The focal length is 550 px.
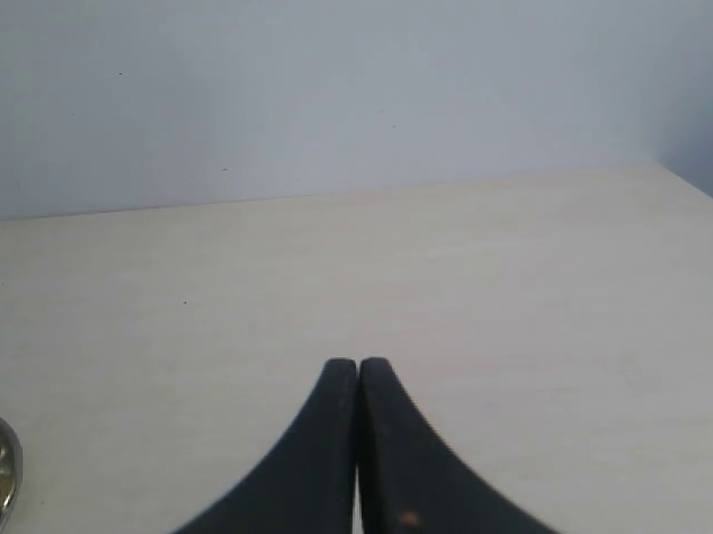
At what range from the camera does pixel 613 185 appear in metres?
0.644

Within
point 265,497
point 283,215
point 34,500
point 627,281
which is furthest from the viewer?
point 283,215

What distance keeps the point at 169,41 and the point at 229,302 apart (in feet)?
0.932

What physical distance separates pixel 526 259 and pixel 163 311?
12.98 inches

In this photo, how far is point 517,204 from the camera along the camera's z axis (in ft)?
2.022

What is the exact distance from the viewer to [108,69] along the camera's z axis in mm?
578

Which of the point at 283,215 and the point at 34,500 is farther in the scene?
the point at 283,215

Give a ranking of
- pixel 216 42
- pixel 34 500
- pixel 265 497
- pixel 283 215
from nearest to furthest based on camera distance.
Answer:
pixel 265 497 → pixel 34 500 → pixel 216 42 → pixel 283 215

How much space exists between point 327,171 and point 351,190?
40 millimetres

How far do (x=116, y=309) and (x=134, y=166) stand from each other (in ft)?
0.719

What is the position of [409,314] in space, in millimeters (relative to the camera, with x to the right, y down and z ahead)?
(43, 39, 456)

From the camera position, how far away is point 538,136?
25.83 inches

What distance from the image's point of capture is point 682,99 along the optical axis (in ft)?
2.122

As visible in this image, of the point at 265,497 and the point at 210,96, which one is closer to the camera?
the point at 265,497

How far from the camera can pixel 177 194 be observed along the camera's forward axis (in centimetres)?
66.9

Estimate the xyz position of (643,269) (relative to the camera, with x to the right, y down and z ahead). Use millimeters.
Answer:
(250, 2, 489)

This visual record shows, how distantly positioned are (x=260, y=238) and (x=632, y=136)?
458 millimetres

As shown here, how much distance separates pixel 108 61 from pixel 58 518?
0.445 meters

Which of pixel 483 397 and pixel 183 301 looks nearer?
pixel 483 397

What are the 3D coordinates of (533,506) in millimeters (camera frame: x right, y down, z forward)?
(95, 128, 306)

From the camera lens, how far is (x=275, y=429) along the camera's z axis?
0.365 meters

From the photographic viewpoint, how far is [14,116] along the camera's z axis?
60.1 cm

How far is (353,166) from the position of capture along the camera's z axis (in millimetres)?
660
